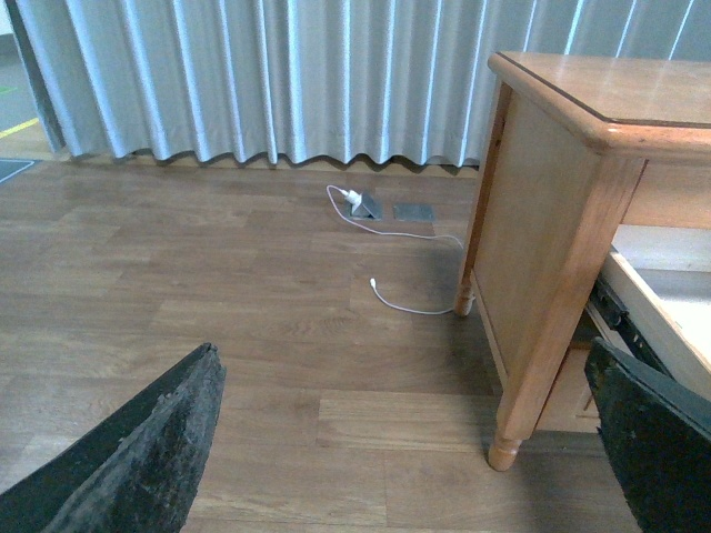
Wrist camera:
When you look at this picture and think about how far things are from the camera, which would you say is nearer, pixel (231, 37) or pixel (412, 399)? Pixel (412, 399).
When you look at this picture and think about how far things are from the camera, which would you say is nearer, pixel (413, 195) or pixel (252, 224)? Pixel (252, 224).
When you look at this picture and think about how far things are from the camera, which would you say is nearer, pixel (582, 273) or pixel (250, 74)? Pixel (582, 273).
camera to pixel (681, 141) distance pls
Use meters. 0.35 meters.
Distance between pixel (681, 141) and pixel (413, 195) please
Use meters. 1.19 meters.
How long would a straight line from pixel (412, 399) to pixel (231, 37) be? Use meters. 1.27 meters.
